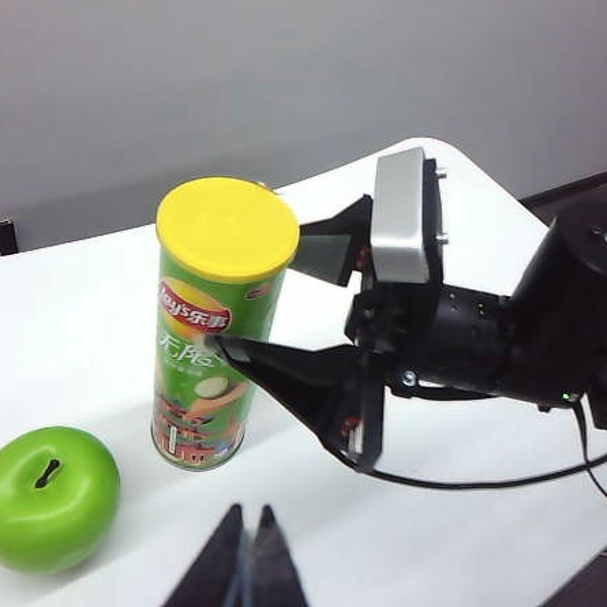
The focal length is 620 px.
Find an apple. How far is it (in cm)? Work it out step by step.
Location: (44, 501)
Edge pixels: (45, 428), (45, 572)
Size in pixels = 572 − 428 = 144 px
True size ≈ 7.7 cm
Depth = focal length × true size ÷ size in pixels = 620 × 7.7 ÷ 144 = 33.2 cm
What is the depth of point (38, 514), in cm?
33.1
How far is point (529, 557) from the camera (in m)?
0.44
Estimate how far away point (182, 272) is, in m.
0.28
